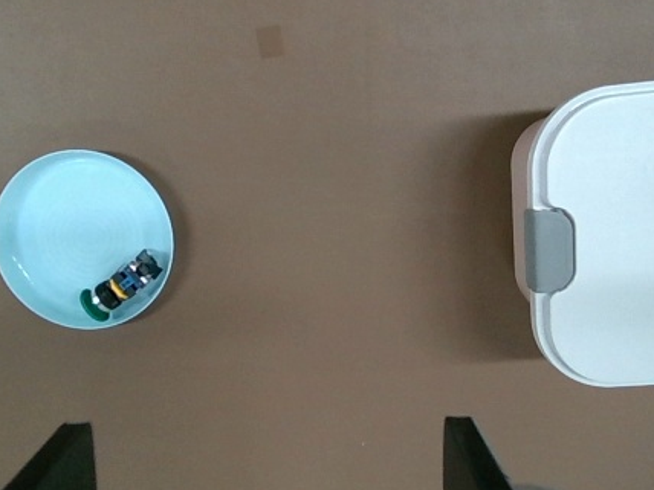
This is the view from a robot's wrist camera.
Query: Judging by the image, how wide do you think the pale blue plate is?
A: 0.19 m B: 0.39 m
Result: A
Query: Find the distance between the white box and the camera.
A: 0.66 m B: 0.44 m
Result: B
